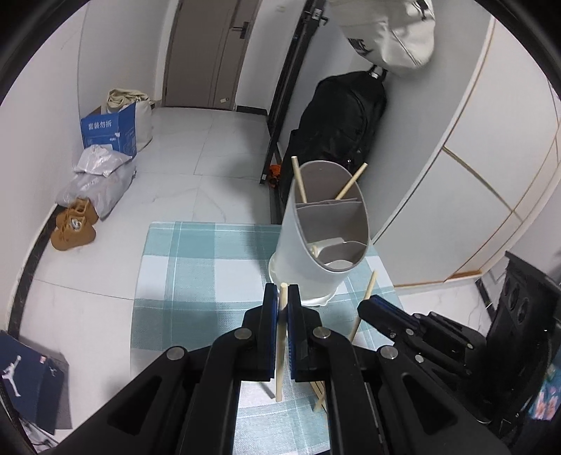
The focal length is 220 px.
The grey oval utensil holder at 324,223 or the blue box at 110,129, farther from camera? The blue box
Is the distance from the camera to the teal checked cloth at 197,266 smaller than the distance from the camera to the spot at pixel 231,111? Yes
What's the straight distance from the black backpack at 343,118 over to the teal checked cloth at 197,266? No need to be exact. Roughly 415 millimetres
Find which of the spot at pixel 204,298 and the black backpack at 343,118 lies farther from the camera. The black backpack at 343,118
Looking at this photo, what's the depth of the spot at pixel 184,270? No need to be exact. Roughly 294 millimetres
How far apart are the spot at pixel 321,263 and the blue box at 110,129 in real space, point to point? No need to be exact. Roughly 1245 millimetres
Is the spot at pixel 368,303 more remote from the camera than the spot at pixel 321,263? No
